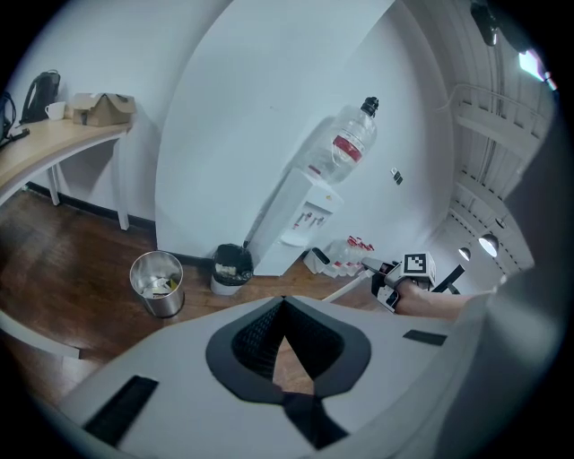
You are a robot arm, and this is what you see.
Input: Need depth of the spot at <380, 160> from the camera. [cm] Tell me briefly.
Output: 102 centimetres, roughly.
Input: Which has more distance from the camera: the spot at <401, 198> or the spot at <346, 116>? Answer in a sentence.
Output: The spot at <401, 198> is further away.
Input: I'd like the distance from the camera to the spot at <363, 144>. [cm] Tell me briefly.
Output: Estimated at 62 centimetres.
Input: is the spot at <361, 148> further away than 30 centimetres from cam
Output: Yep.
